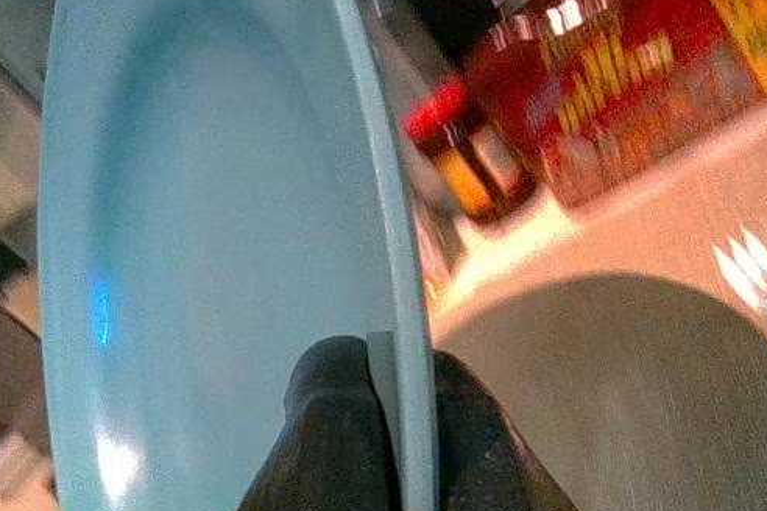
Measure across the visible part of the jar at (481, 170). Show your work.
True size ≈ 10.2 cm
Edge pixels: (429, 100), (512, 211)
Size in the image = √((512 - 429)² + (211 - 100)²) = 139 px
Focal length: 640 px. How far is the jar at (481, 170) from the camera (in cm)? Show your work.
Depth = focal length × true size / size in the image = 640 × 10.2 / 139 = 47.0 cm
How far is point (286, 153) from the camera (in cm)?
11.6
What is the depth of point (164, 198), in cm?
17.4
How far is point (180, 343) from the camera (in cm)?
18.5
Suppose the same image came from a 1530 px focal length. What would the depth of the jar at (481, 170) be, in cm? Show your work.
Depth = focal length × true size / size in the image = 1530 × 10.2 / 139 = 112.3 cm
